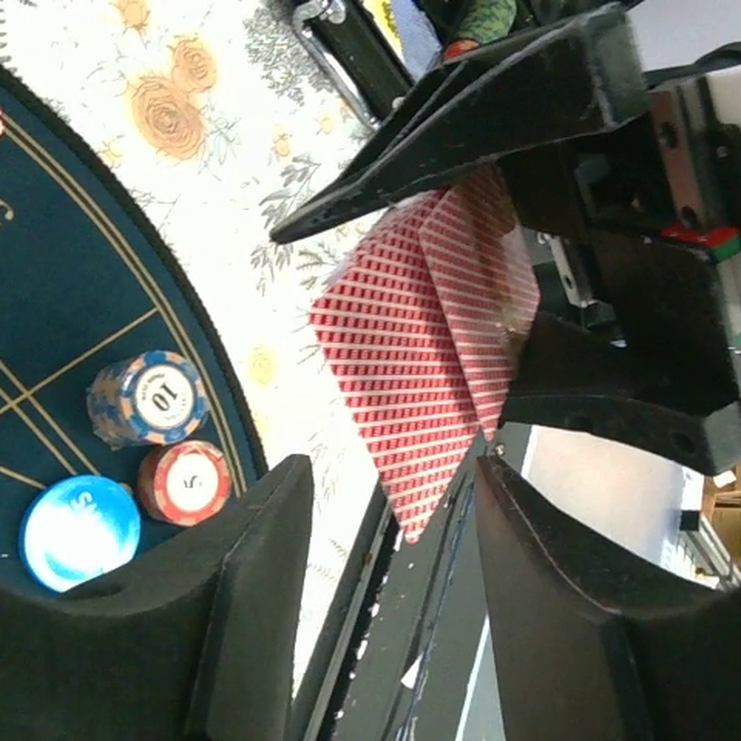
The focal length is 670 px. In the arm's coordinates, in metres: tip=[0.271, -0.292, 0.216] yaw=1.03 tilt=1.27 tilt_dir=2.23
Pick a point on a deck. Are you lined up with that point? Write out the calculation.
Deck: at (412, 355)
Spot straight below the gripper: (379, 462)
Offset right in the picture ≈ 0.010 m
Offset up in the picture ≈ 0.027 m
Picture right, in the arm's axes = (cos(yaw), sin(yaw)) = (cos(1.03), sin(1.03)) = (0.515, 0.857)
Picture up, in the arm's axes = (-sin(yaw), cos(yaw)) = (-0.857, 0.515)
Move = offset right × picture right + offset up × picture up = 0.010 × (0.515, 0.857) + 0.027 × (-0.857, 0.515) = (-0.018, 0.022) m
Target = tip + move = (0.271, -0.292) + (-0.018, 0.022) = (0.253, -0.270) m
Length of the move = √((-0.018)² + 0.022²) = 0.028 m
Lined up (within 0.02 m)? 0.028 ≥ 0.02, so no
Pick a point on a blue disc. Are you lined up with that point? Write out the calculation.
Blue disc: at (79, 531)
Spot straight below the gripper: (379, 462)
Offset right in the picture ≈ 0.017 m (measured in the arm's xy plane; from this camera angle, the point appears left of the landing spot)
Offset up in the picture ≈ -0.017 m
Picture right, in the arm's axes = (cos(yaw), sin(yaw)) = (cos(1.03), sin(1.03)) = (0.515, 0.857)
Picture up, in the arm's axes = (-sin(yaw), cos(yaw)) = (-0.857, 0.515)
Move = offset right × picture right + offset up × picture up = 0.017 × (0.515, 0.857) + (-0.017) × (-0.857, 0.515) = (0.023, 0.006) m
Target = tip + move = (0.271, -0.292) + (0.023, 0.006) = (0.294, -0.286) m
Length of the move = √(0.023² + 0.006²) = 0.024 m
Lined up (within 0.02 m)? 0.024 ≥ 0.02, so no
